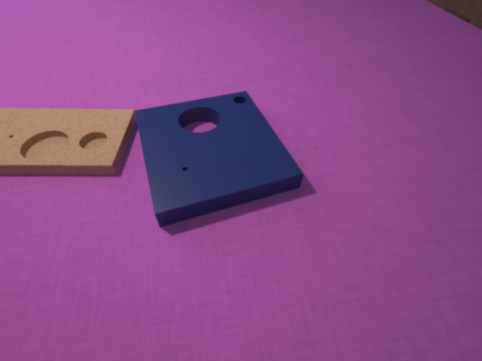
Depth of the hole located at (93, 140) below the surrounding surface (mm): 8
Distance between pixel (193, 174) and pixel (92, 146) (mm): 128
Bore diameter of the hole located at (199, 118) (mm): 47
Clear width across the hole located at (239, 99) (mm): 16
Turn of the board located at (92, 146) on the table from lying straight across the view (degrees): 1
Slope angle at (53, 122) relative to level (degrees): 0
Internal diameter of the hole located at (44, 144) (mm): 45
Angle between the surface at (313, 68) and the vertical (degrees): 90
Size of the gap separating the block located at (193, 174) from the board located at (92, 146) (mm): 5
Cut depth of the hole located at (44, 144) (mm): 7
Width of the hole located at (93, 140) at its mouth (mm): 28
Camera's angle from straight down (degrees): 41
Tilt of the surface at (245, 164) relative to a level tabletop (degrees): 0
